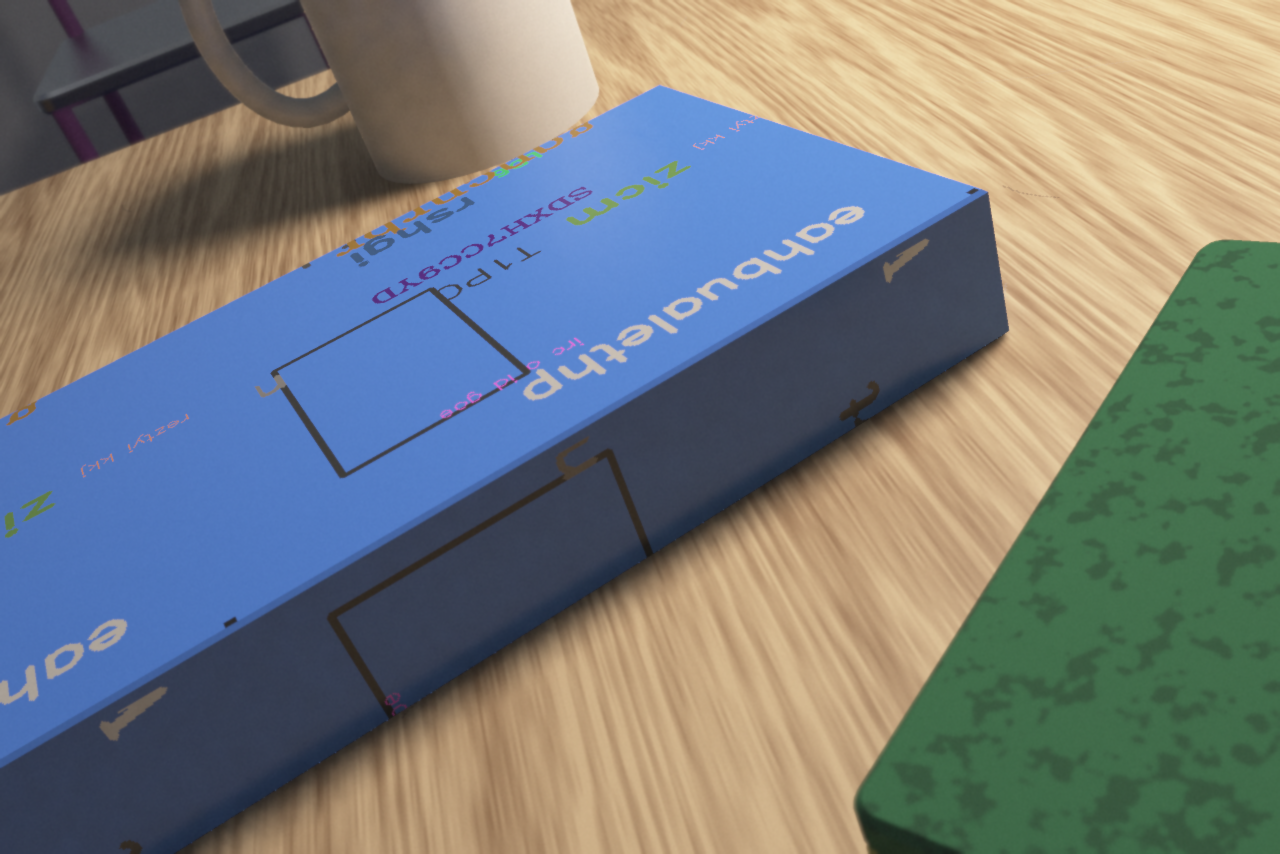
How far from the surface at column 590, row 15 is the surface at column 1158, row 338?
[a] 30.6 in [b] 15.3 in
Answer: [b]
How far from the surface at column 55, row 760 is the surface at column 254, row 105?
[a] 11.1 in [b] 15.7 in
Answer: [a]
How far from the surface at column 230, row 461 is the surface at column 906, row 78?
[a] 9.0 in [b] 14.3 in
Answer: [a]
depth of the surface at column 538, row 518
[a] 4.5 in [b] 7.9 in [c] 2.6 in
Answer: [b]
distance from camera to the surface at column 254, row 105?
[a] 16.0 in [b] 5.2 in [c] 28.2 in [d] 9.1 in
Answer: [a]
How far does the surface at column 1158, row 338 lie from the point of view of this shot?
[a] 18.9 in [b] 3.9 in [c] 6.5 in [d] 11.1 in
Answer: [c]
